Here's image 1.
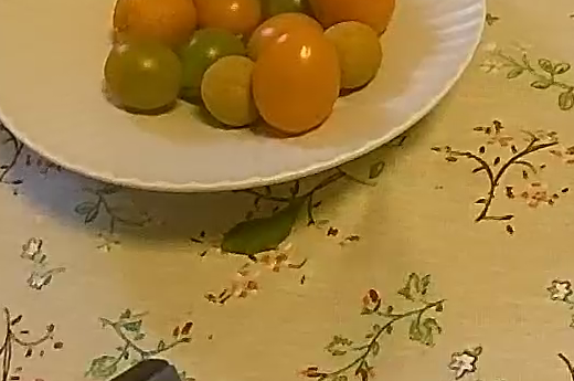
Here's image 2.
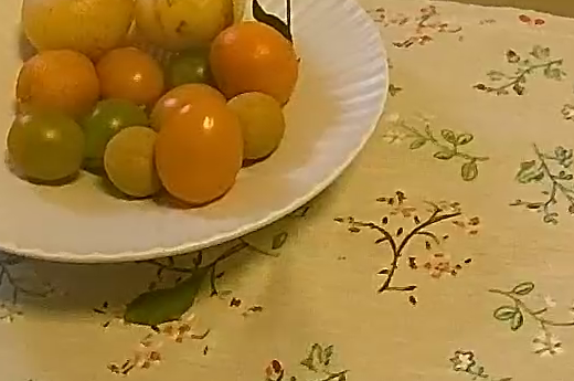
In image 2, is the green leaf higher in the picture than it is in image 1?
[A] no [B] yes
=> [A]
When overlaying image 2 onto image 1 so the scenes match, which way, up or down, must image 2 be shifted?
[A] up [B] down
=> [A]
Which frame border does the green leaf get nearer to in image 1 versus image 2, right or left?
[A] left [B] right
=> [B]
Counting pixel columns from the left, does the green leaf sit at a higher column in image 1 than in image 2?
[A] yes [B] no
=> [A]
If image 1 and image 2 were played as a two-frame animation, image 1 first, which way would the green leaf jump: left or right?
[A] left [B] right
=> [A]
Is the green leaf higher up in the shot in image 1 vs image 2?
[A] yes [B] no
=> [A]
